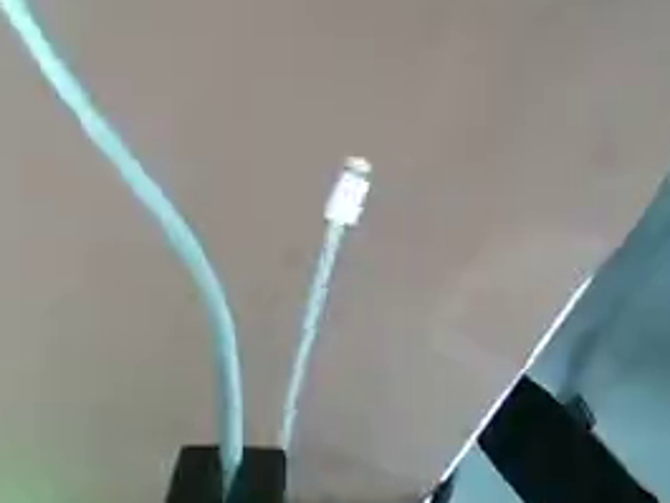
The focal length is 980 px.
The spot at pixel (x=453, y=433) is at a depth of 63.0cm.
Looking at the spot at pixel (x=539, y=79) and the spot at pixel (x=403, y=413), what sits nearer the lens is the spot at pixel (x=539, y=79).
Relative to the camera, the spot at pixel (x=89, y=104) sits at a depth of 45.9cm.
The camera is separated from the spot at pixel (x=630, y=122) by 54.7cm.
